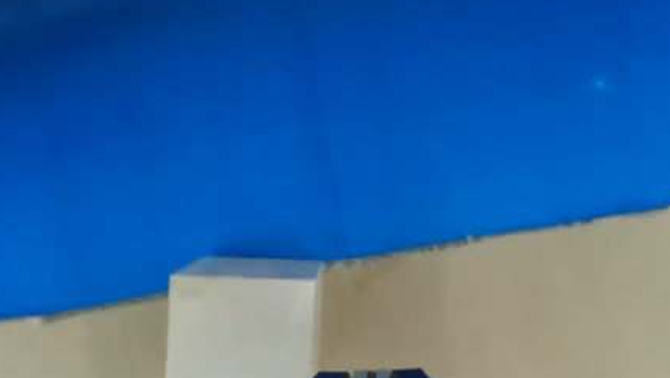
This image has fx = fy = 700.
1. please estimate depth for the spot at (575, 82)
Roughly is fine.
0.34 m.
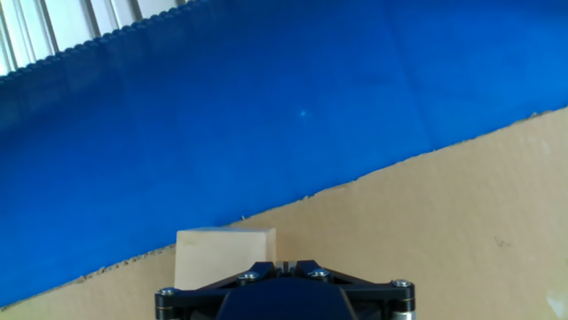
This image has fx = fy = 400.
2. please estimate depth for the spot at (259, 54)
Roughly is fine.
0.33 m.
